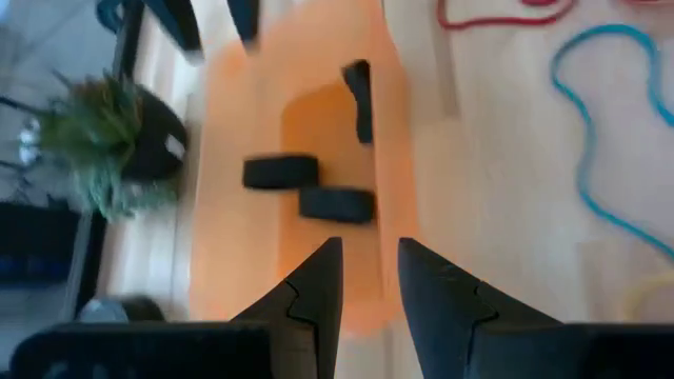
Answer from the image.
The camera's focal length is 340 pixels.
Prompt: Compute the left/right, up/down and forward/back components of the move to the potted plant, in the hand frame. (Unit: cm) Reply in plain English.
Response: The move that takes the tool tip to the potted plant, in its own frame, is 19.1 cm left, 1.0 cm up and 16.7 cm forward.

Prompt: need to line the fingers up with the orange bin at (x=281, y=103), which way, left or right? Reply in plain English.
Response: With the gripper as reference, the orange bin sits to the left.

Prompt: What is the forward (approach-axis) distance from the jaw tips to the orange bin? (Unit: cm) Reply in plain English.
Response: The gripper's remaining advance to be level with the orange bin is 19.4 cm.

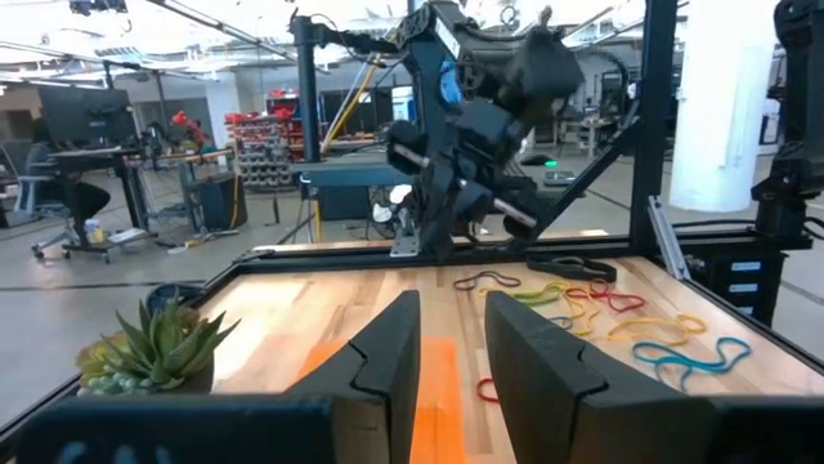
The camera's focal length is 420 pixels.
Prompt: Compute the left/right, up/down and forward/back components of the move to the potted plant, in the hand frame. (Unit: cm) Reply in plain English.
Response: The move that takes the tool tip to the potted plant, in its own frame, is 22.2 cm left, 15.1 cm down and 18.0 cm forward.

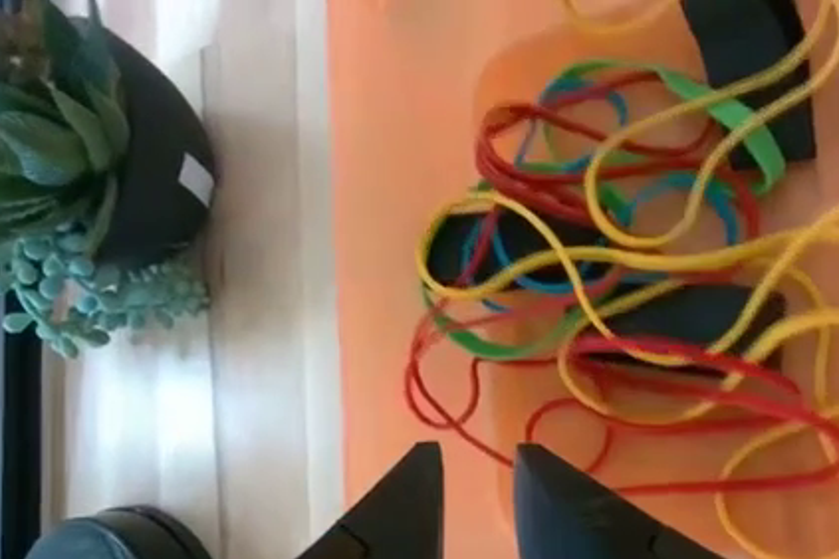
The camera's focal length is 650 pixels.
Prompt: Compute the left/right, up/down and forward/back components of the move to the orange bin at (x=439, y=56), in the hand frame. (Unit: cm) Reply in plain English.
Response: The move that takes the tool tip to the orange bin, in its own frame, is 0.4 cm left, 7.9 cm up and 15.4 cm forward.

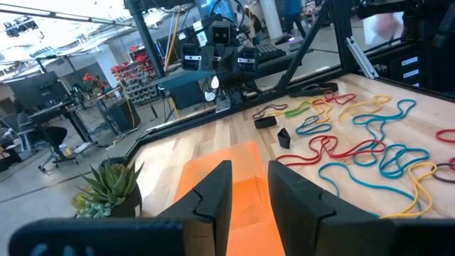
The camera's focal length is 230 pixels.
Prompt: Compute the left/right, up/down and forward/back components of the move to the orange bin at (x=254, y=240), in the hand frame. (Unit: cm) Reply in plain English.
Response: The move that takes the tool tip to the orange bin, in its own frame, is 1.6 cm right, 13.5 cm down and 8.9 cm forward.

